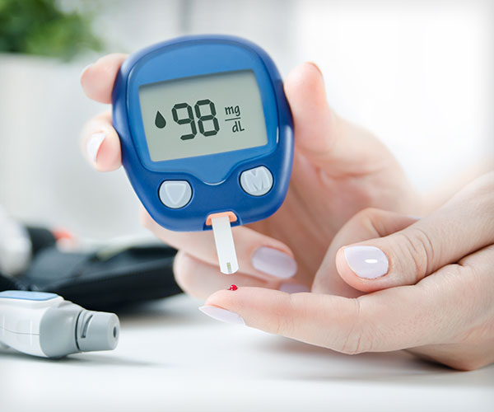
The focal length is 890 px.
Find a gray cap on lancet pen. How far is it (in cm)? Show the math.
Position in the image: (97, 331)
Opposite edges: (76, 335), (119, 326)
Size in pixels = √((119 - 76)² + (335 - 326)²) = 44 px
Physical size ≈ 1.6 cm
Distance from the camera = focal length · physical size / size in pixels = 890 · 1.6 / 44 = 32.4 cm
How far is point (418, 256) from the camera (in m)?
0.32
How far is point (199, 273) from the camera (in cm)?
39.8
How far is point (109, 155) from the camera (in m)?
0.33
